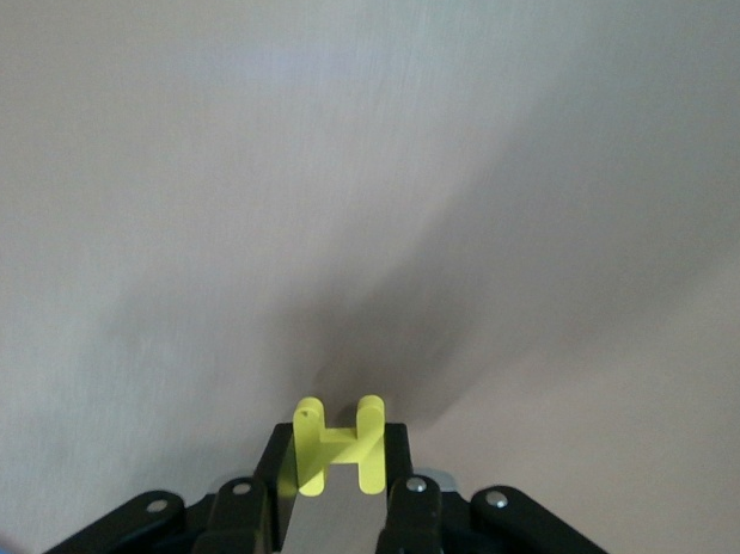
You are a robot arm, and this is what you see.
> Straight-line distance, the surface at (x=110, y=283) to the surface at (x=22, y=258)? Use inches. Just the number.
1.2
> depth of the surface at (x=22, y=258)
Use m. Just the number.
0.159
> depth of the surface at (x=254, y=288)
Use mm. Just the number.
165
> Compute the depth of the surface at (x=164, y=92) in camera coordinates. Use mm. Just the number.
154
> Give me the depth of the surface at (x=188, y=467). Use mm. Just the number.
173
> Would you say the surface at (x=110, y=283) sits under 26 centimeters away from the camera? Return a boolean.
True
